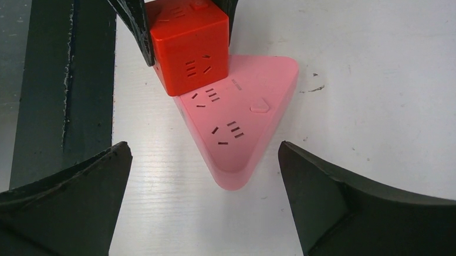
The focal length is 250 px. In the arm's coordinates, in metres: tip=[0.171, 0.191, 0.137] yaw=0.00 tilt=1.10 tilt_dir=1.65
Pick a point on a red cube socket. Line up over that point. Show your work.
Red cube socket: at (189, 21)
Spot straight below the gripper: (213, 152)
Gap right in the image: about -0.016 m
Gap up in the image: about 0.095 m
Image right, in the arm's axes = (cos(yaw), sin(yaw)) = (cos(0.00), sin(0.00)) = (1.000, 0.000)
Image up, in the arm's axes = (-sin(yaw), cos(yaw)) = (0.000, 1.000)
Move = gap right * image right + gap up * image up = -0.016 * (1.000, 0.000) + 0.095 * (0.000, 1.000) = (-0.016, 0.095) m
Target = tip + move = (0.171, 0.191) + (-0.016, 0.095) = (0.155, 0.286) m
Length of the move = sqrt((-0.016)^2 + 0.095^2) = 0.096 m
Lined up already (within 0.02 m)? 0.096 >= 0.02, so no
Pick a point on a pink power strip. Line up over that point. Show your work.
Pink power strip: at (232, 111)
Spot straight below the gripper: (213, 152)
Gap right in the image: about 0.013 m
Gap up in the image: about 0.034 m
Image right, in the arm's axes = (cos(yaw), sin(yaw)) = (cos(0.00), sin(0.00)) = (1.000, 0.000)
Image up, in the arm's axes = (-sin(yaw), cos(yaw)) = (0.000, 1.000)
Move = gap right * image right + gap up * image up = 0.013 * (1.000, 0.000) + 0.034 * (0.000, 1.000) = (0.013, 0.034) m
Target = tip + move = (0.171, 0.191) + (0.013, 0.034) = (0.184, 0.225) m
Length of the move = sqrt(0.013^2 + 0.034^2) = 0.036 m
Lined up already (within 0.02 m)? 0.036 >= 0.02, so no
